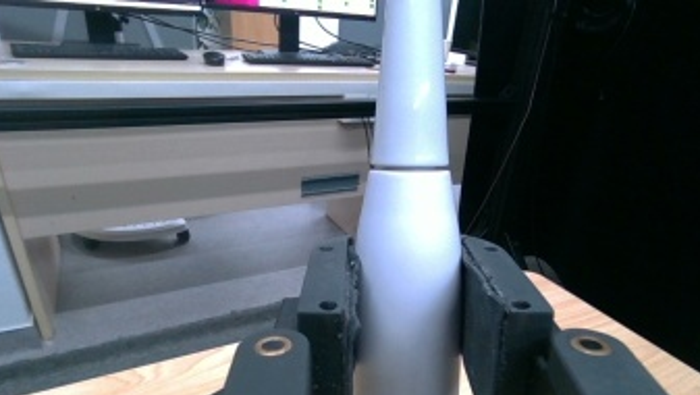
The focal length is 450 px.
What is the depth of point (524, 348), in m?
0.08
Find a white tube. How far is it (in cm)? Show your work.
Location: (408, 229)
Edges: (357, 248), (459, 251)
Size in the image = √((459 − 357)² + (251 − 248)²) = 102 px
Physical size ≈ 2.2 cm
Depth = focal length × physical size ÷ size in the image = 450 × 2.2 ÷ 102 = 9.7 cm
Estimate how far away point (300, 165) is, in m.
1.41
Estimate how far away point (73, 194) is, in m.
1.15
